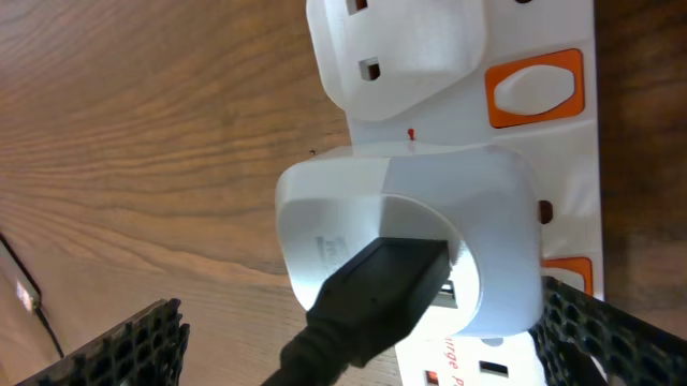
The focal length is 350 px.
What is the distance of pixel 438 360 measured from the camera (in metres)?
0.125

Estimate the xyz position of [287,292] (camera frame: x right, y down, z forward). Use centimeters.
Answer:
(-3.0, 5.7, 19.7)

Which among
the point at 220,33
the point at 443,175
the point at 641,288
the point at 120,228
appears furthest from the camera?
the point at 120,228

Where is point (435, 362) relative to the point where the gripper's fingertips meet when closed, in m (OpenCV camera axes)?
(0.035, 0.028, 0.032)

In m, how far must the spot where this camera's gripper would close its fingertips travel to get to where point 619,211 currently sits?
0.089

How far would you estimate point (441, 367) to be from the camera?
0.126 meters

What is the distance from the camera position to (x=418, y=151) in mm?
84

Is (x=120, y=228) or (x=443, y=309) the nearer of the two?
(x=443, y=309)

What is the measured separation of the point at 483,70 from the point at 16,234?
0.565 m

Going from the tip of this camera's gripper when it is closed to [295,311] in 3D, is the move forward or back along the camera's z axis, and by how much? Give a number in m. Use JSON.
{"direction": "forward", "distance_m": 0.104}

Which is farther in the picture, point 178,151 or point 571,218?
point 178,151

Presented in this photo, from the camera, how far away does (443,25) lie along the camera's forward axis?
8.4cm

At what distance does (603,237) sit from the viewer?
108mm

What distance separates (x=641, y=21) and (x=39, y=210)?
1.587 ft

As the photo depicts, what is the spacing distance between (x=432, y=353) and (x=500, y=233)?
0.075 m

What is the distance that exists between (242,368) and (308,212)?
0.215 m

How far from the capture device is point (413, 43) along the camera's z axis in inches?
3.55

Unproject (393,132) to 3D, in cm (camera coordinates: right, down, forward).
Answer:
(1.6, -1.8, 10.4)

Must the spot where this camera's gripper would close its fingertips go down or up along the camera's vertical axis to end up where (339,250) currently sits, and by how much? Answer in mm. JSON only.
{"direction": "up", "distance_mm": 20}

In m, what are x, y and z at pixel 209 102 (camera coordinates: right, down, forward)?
(-0.067, -0.046, 0.179)

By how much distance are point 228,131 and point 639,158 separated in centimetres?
16.6

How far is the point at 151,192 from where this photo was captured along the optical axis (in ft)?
0.774

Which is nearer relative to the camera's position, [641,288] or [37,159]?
[641,288]

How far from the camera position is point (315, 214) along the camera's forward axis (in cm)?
8.8

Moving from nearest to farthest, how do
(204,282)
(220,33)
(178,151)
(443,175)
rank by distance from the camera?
1. (443,175)
2. (220,33)
3. (178,151)
4. (204,282)

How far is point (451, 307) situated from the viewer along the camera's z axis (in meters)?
0.076

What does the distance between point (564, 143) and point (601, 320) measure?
0.136ft
